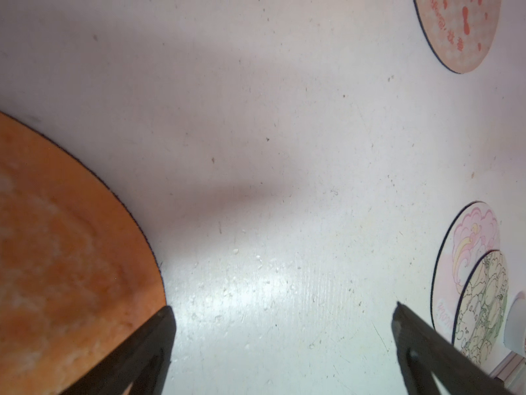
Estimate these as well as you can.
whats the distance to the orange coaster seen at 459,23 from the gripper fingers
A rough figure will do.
0.31 m.

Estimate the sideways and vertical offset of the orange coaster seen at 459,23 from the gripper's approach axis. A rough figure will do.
Right by 0.18 m / up by 0.13 m.

